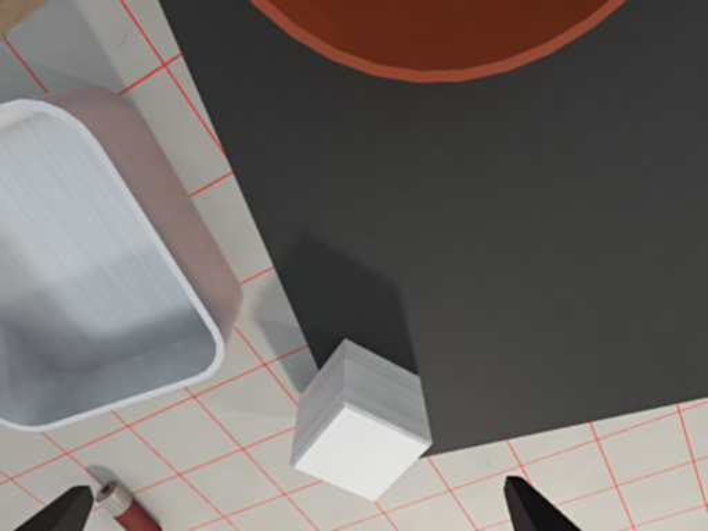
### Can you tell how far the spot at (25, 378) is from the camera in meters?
0.226 metres.

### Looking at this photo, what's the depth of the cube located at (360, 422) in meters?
0.198 metres.

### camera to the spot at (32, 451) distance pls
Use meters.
0.272 metres.

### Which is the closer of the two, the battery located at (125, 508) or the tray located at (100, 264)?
The tray.

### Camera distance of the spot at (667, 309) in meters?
0.228 metres.

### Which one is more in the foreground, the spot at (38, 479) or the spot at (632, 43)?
The spot at (632, 43).

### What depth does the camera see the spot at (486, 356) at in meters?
0.241 metres.

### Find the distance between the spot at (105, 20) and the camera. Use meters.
0.169 metres.

